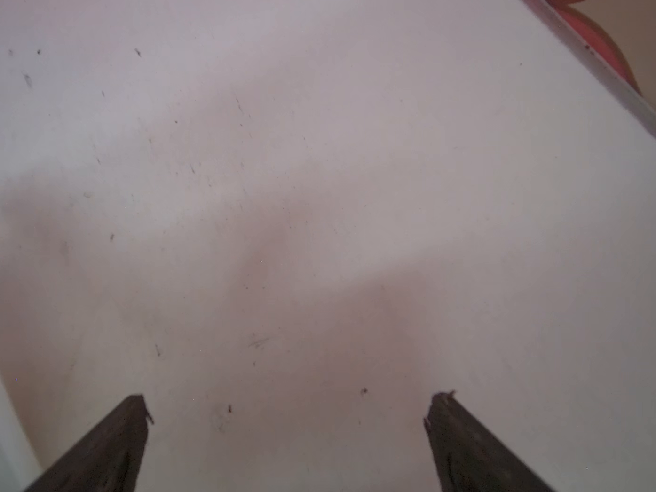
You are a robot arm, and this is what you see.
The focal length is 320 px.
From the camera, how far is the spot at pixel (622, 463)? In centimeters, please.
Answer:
The depth is 12.7 cm.
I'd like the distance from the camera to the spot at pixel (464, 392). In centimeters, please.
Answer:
Maybe 13.2 cm.
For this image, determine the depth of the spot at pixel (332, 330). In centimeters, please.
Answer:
I'd say 13.7 cm.
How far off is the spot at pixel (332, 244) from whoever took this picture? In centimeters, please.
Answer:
That's 14.6 cm.
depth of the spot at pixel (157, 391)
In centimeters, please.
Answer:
Looks like 13.0 cm.
